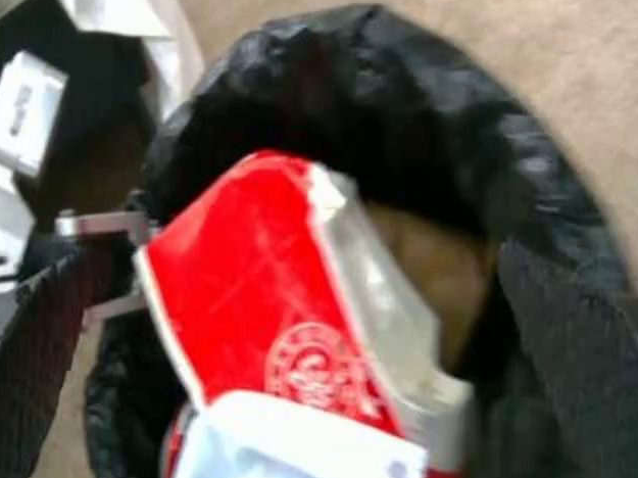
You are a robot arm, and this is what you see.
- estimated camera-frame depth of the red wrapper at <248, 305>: 209 mm
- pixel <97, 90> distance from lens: 646 mm
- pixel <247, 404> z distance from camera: 199 mm
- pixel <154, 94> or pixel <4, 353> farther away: Pixel <154, 94>
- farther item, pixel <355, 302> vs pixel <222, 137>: Pixel <222, 137>
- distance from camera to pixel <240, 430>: 195 mm
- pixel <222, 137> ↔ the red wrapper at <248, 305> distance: 68 mm
